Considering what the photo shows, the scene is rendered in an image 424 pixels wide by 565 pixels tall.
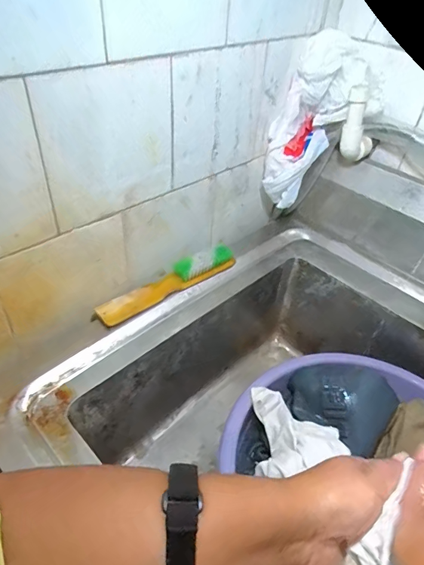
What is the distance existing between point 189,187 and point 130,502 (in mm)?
368

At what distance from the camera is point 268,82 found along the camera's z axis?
1.710 ft

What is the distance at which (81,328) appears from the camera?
49.0cm

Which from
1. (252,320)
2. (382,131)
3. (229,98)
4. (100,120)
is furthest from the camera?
(252,320)

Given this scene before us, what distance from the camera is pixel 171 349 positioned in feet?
1.67

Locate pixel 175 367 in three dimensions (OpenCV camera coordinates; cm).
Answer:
(-5.1, 11.9, 55.9)

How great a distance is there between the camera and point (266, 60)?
501 mm

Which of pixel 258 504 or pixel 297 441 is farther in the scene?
pixel 297 441

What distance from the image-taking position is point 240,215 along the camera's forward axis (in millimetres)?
634

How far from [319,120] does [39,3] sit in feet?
1.23

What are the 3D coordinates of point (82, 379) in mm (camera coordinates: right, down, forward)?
(-142, 107, 438)

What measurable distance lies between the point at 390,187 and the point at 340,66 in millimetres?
184

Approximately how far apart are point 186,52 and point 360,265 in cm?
39.4

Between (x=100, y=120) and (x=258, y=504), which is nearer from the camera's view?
(x=258, y=504)

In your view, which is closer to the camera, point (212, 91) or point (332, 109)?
point (212, 91)

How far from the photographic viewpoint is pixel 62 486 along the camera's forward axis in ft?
0.91

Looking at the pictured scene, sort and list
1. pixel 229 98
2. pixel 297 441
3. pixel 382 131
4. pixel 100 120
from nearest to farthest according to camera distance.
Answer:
pixel 100 120 < pixel 297 441 < pixel 229 98 < pixel 382 131

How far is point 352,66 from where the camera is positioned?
525 millimetres

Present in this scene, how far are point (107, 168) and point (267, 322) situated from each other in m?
0.39

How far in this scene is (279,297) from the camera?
0.67 meters

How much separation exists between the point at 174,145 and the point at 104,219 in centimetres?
11.8

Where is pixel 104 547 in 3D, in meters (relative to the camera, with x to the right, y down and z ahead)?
(-0.070, 0.172, 0.259)

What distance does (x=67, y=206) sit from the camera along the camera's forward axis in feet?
1.35
